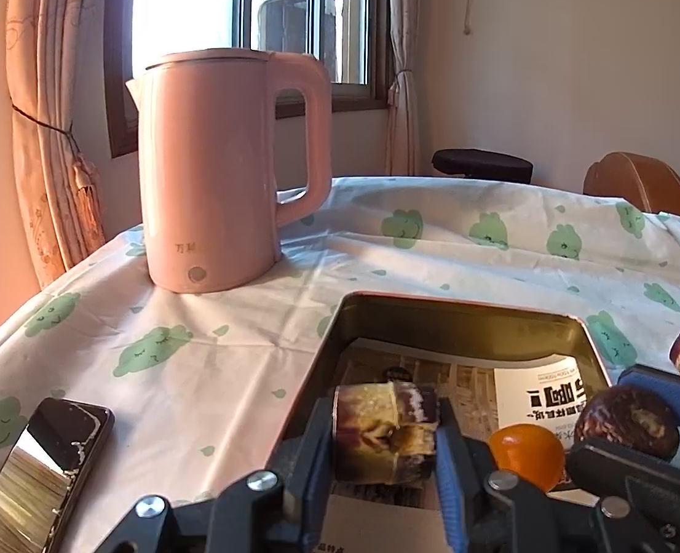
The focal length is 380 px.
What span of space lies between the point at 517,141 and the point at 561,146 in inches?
11.69

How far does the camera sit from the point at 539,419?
17.9cm

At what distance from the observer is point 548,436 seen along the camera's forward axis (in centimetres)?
14.0

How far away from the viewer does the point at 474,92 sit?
220.2 centimetres

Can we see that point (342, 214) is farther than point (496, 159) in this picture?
No

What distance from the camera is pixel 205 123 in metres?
0.278

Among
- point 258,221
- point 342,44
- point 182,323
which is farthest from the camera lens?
point 342,44

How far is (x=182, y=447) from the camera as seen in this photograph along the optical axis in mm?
179

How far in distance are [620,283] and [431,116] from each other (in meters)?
2.402

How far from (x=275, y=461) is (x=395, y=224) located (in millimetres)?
337

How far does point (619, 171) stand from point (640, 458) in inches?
68.98

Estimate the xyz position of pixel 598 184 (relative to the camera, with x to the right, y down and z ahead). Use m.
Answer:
(1.314, -0.520, 1.576)

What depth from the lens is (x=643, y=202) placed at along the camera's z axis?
1027 mm

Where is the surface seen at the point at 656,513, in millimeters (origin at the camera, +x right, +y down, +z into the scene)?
(76, 56, 52)

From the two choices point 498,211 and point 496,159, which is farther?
point 496,159

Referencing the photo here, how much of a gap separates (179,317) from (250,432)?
0.470 feet

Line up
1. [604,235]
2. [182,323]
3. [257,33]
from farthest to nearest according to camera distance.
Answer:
[257,33]
[604,235]
[182,323]

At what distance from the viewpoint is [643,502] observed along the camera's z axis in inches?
2.26

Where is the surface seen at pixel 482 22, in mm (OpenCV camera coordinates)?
(876, -1728, 1957)

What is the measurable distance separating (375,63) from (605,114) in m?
1.501

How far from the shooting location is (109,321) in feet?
0.934

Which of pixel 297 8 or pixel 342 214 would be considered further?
pixel 297 8

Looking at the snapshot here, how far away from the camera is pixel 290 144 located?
1.516 metres
